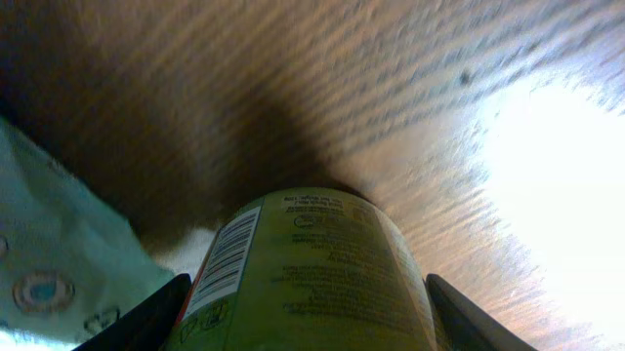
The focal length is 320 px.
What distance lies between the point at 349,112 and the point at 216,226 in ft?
0.193

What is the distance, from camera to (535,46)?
0.250 ft

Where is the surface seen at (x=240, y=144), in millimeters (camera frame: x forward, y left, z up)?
(93, 20, 9)

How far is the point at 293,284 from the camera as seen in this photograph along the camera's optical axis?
60 mm

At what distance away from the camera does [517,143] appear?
8.8 centimetres

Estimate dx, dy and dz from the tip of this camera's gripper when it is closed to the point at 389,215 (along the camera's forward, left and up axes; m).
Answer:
(0.007, -0.026, 0.022)

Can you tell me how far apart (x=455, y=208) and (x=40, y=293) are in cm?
11.6

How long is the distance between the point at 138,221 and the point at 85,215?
0.63 inches

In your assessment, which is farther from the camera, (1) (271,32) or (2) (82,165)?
(2) (82,165)

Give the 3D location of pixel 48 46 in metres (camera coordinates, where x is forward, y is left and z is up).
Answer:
(0.083, 0.069, 0.034)

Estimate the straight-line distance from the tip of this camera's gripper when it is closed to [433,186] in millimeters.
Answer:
49

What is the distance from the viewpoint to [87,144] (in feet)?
0.316

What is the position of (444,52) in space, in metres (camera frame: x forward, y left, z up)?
(0.078, -0.034, 0.030)

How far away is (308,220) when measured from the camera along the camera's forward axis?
0.255ft

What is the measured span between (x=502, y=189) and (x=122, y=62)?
0.374 feet

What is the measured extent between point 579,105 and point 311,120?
0.071 m

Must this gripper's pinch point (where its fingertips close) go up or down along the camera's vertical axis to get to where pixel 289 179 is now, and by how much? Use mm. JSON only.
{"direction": "up", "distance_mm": 33}

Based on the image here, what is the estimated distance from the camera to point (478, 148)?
3.52 inches

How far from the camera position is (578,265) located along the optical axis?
4.19 inches

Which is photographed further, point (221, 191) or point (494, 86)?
point (221, 191)

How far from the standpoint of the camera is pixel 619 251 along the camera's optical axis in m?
0.103

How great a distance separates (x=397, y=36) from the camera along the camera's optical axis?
7.7 centimetres

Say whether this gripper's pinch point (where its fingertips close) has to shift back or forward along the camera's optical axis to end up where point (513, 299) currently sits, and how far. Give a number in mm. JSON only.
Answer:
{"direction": "forward", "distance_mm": 20}

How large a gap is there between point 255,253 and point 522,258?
0.303 feet
